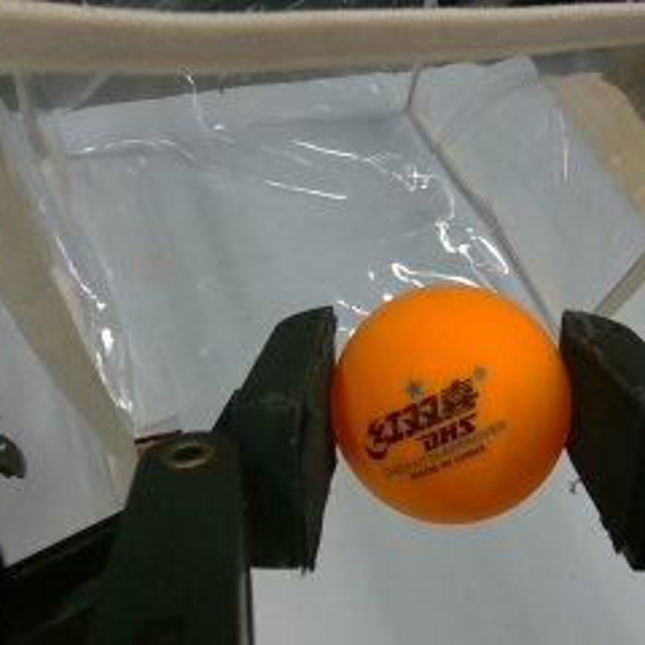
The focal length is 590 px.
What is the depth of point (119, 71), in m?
0.090
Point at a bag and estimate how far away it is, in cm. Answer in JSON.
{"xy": [227, 165], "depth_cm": 35.1}
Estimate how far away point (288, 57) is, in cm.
10.0
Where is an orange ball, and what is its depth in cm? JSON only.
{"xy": [450, 396], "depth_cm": 7.0}
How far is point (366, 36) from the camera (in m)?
0.103
